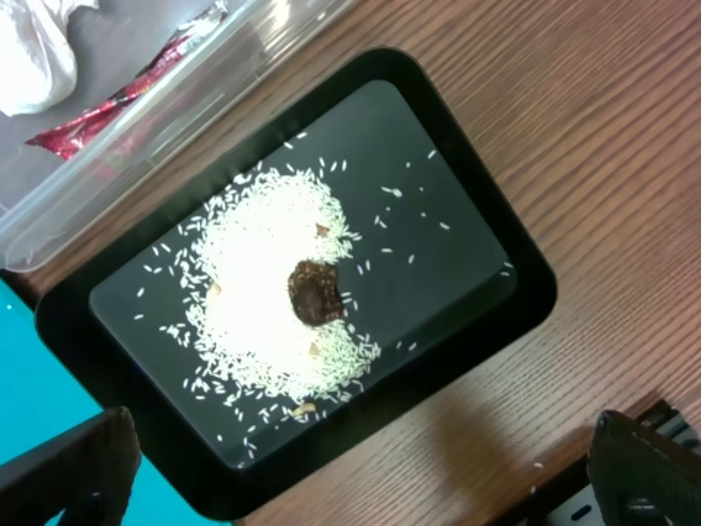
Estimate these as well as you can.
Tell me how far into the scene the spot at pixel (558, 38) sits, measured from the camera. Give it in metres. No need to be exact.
Its depth is about 0.29 m.
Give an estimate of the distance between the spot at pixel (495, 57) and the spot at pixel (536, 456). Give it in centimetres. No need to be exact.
About 28 cm.
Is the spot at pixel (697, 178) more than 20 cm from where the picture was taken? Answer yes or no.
yes
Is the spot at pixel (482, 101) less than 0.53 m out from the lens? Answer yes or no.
yes
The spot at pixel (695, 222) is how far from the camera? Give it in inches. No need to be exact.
Depth: 12 in.
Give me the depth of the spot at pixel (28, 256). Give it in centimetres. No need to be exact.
31 cm or so.
